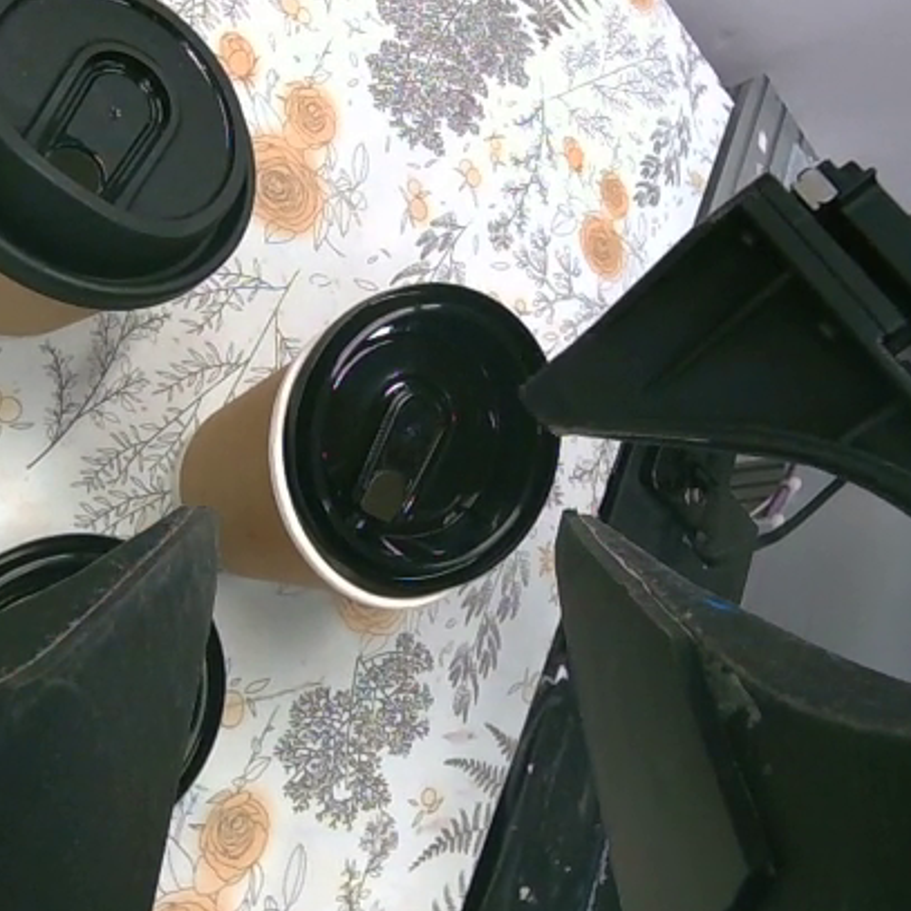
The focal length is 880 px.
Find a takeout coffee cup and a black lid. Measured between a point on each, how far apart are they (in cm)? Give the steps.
Takeout coffee cup: at (77, 180), depth: about 20.5 cm
Black lid: at (419, 455), depth: about 25.9 cm
Offset in the image plane: about 10.5 cm
Depth offset = 25.9 - 20.5 = 5.4 cm
Straight-line distance = sqrt(offset in the image plane^2 + depth offset^2) = sqrt(10.5^2 + 5.4^2) = 11.8 cm
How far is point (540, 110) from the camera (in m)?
0.50
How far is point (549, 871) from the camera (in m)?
0.40
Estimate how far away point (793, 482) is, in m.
0.60
